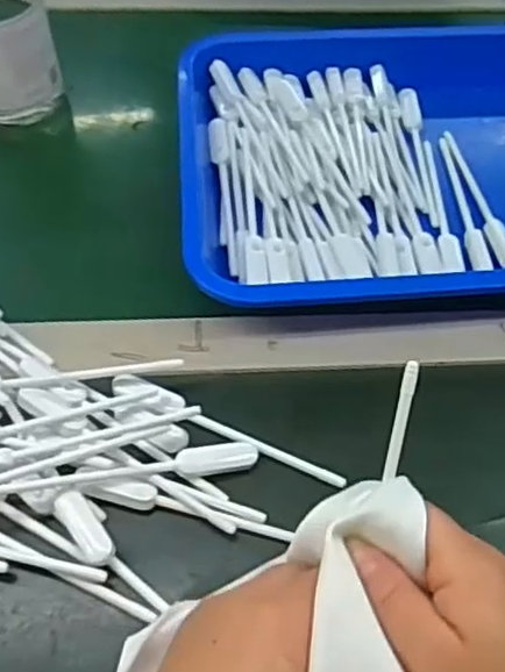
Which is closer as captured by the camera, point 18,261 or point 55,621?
point 55,621

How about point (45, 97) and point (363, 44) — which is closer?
point (45, 97)

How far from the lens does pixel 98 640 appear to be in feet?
1.209

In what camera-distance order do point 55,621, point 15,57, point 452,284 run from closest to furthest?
point 55,621
point 452,284
point 15,57

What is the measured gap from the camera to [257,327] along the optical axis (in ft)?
1.553

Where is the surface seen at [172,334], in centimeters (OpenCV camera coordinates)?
(-5.0, -0.2, 46.9)

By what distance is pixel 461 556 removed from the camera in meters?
0.299

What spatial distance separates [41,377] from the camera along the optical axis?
0.430 m

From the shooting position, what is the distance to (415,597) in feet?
0.969

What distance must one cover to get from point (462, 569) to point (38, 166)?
48.0cm

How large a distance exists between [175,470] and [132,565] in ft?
0.168

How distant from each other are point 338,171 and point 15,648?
1.156 ft

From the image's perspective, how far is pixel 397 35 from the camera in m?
0.659

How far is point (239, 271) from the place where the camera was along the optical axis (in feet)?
1.570

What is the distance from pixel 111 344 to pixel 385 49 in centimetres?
39.6

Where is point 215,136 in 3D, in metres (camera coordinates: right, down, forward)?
(-0.027, -0.148, 0.544)

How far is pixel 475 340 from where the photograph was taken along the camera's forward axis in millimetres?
466

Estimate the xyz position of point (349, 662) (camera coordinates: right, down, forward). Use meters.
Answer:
(0.037, 0.122, 0.284)

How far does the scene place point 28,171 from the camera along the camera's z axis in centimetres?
61.8

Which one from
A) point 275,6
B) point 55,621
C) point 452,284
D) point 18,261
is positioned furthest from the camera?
point 275,6

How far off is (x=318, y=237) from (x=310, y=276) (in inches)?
1.34

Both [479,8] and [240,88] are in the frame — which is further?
[479,8]

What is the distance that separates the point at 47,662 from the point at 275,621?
0.450 ft
